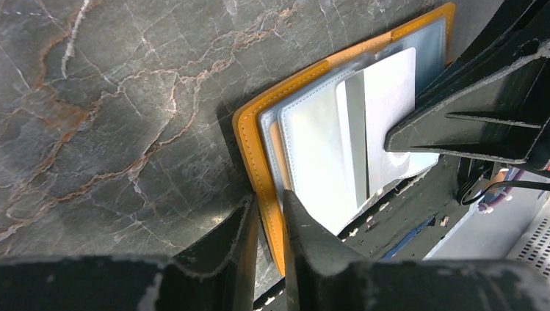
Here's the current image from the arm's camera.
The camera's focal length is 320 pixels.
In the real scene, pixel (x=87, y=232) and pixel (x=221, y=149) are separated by 57 mm, point to point.
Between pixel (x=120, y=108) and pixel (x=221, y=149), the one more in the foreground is pixel (x=120, y=108).
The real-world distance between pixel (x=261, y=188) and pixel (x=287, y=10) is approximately 76 mm.
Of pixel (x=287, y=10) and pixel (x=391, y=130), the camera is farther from pixel (x=391, y=130).
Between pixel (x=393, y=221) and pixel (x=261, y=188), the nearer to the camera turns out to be pixel (x=261, y=188).
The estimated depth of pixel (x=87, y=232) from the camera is 110 mm.
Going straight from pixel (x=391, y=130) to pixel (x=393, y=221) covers 104 mm.
